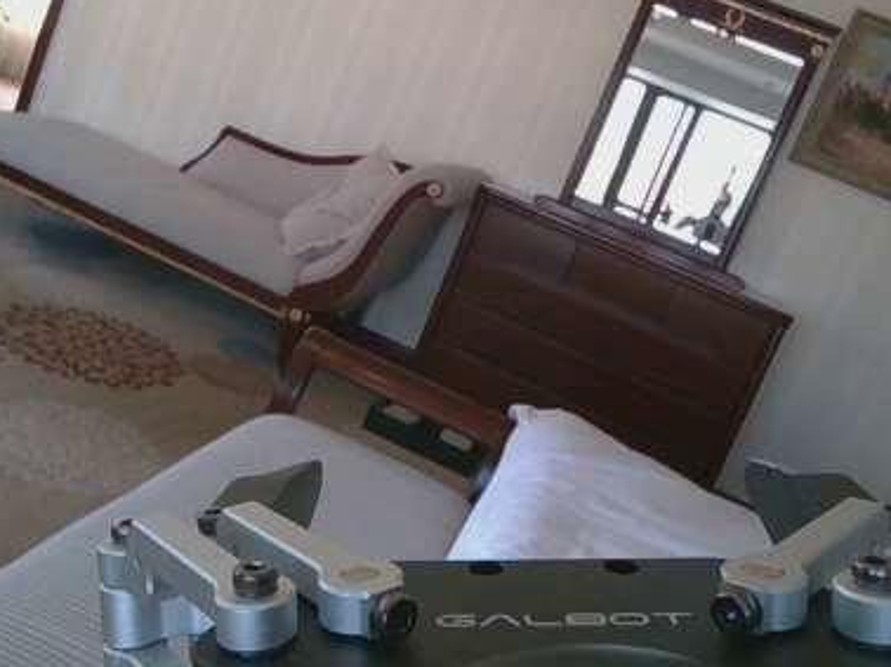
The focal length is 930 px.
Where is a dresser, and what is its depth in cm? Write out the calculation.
Pixel: (562, 312)
Edge pixels: (448, 271), (749, 399)
Apparent size = √((749 − 448)² + (399 − 271)²) = 327 px
Physical size ≈ 113.8 cm
Depth = focal length × physical size / apparent size = 930 × 113.8 / 327 = 323.7 cm
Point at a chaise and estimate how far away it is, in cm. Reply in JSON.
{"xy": [210, 218], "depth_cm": 330.2}
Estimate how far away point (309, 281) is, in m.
3.170
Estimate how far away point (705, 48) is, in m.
3.521
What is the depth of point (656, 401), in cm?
323.3
